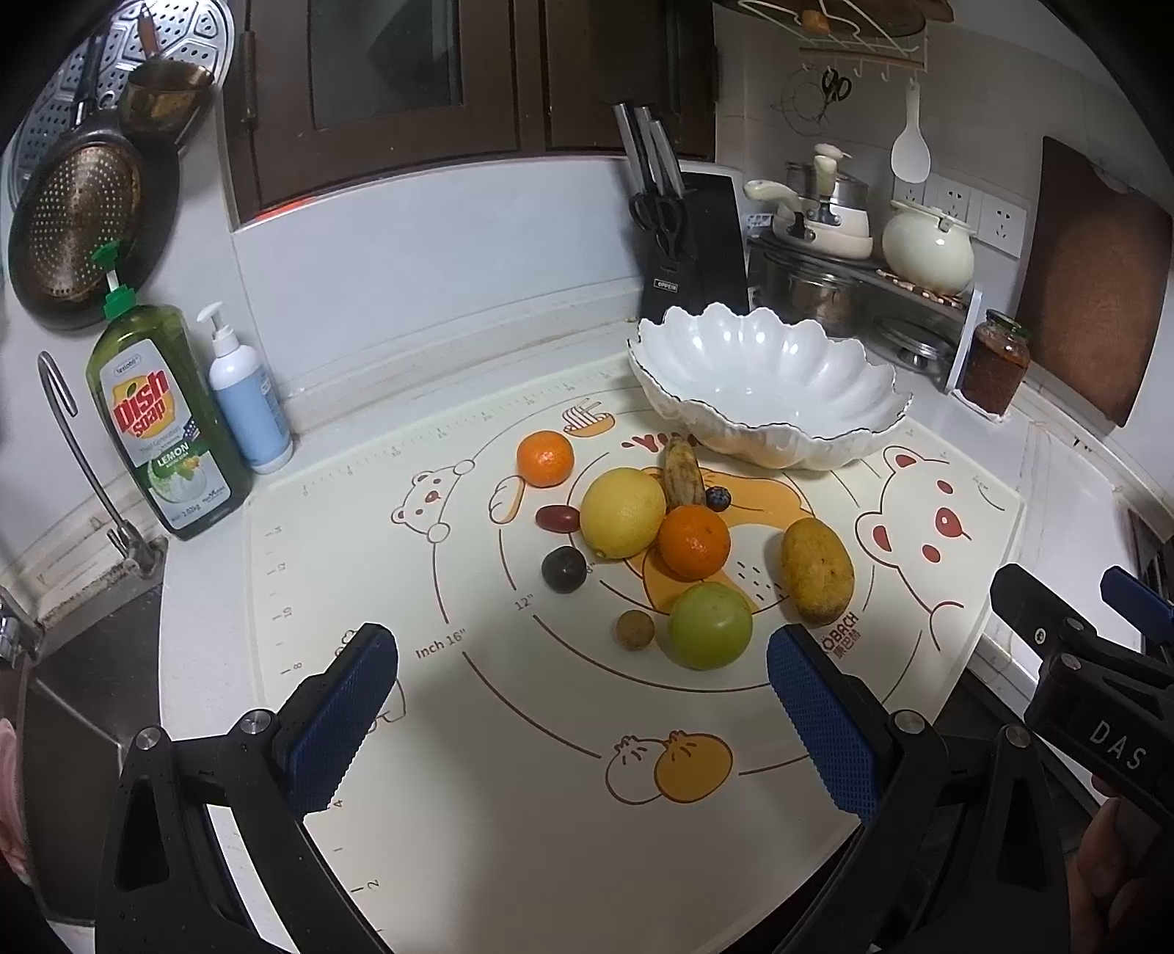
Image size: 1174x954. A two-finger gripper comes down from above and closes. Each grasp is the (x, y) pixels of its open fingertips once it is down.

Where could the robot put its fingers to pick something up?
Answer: [[651, 619], [762, 658]]

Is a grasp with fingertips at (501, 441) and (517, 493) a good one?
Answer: No

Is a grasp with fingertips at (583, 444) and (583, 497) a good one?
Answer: No

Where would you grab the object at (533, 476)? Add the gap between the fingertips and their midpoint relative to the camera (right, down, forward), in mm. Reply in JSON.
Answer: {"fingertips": [[497, 469], [597, 463]], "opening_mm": 82, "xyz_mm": [-29, -26, 367]}

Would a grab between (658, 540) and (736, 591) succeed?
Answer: No

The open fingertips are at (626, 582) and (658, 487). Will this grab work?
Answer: Yes

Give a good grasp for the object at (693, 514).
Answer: [[644, 583], [666, 489]]

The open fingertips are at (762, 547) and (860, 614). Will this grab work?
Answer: Yes

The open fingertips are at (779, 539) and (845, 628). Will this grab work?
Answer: Yes

